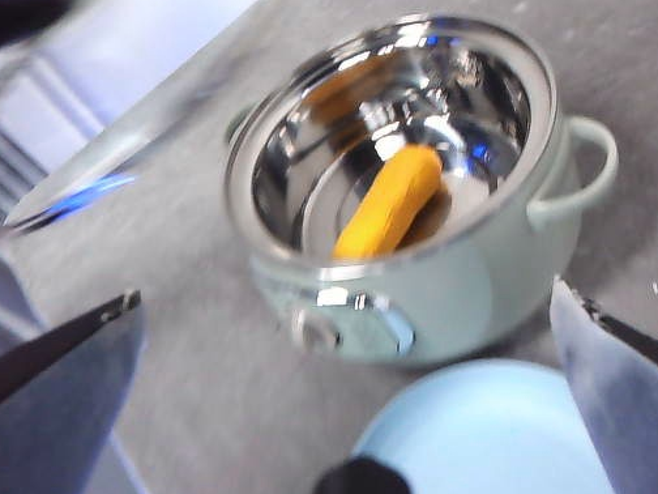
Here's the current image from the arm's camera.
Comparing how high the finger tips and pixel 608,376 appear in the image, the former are higher.
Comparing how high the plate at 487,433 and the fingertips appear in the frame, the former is lower.
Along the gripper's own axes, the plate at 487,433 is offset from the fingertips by 3.4 in right, 8.2 in down and 7.1 in forward.
